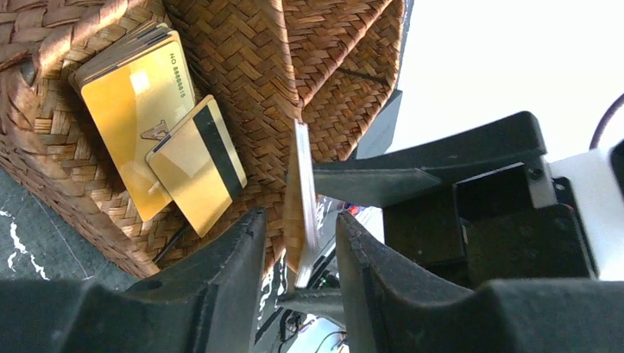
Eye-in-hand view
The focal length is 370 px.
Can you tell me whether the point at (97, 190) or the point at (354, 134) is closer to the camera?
The point at (97, 190)
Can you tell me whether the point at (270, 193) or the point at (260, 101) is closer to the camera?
The point at (260, 101)
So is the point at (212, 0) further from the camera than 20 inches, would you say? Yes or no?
No
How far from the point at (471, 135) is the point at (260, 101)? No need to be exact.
4 inches
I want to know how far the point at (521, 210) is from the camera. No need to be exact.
7 inches
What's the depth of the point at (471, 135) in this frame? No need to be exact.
7 inches
